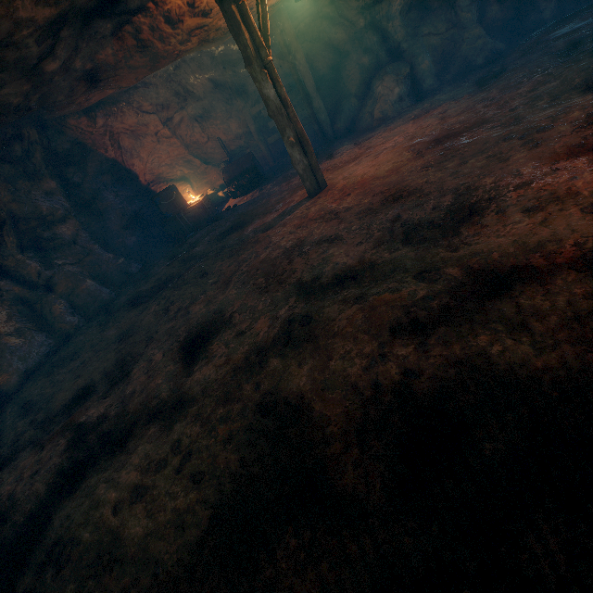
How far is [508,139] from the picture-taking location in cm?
457

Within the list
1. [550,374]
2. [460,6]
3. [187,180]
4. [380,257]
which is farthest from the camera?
[187,180]

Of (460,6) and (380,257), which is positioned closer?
(380,257)

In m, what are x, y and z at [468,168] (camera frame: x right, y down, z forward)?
(2.67, -1.99, 4.61)

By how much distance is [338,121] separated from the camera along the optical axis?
11.7 meters

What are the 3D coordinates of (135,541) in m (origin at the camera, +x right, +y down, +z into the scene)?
(-1.35, 2.06, 2.49)

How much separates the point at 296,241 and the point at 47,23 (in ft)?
17.0

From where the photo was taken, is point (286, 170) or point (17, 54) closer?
point (17, 54)

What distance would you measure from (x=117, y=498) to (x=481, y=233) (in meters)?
4.75

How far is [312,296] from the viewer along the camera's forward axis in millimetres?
4129

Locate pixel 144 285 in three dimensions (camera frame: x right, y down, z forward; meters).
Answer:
(-4.47, -0.31, 8.70)

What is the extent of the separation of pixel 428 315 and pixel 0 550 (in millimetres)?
5065

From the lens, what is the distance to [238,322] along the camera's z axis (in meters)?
4.50

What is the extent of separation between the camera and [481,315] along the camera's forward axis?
2.58 m

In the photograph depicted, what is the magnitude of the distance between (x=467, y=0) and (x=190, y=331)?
13262 millimetres

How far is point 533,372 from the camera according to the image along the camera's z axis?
2072 millimetres

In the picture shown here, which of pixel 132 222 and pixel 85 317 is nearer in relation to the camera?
pixel 85 317

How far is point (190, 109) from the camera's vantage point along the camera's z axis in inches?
536

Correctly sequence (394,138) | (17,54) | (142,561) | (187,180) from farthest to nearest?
(187,180), (394,138), (17,54), (142,561)

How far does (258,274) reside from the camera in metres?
5.41

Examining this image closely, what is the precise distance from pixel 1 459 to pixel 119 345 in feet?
7.62

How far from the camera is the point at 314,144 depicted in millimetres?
13289

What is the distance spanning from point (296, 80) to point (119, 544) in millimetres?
13456
